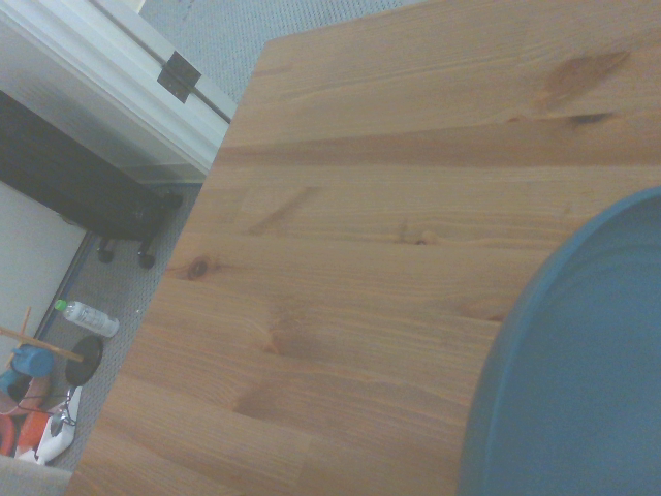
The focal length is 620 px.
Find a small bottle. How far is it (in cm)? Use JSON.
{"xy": [76, 312], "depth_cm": 196.4}
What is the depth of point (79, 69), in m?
1.653
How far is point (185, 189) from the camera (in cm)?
224.9
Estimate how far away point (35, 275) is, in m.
2.345
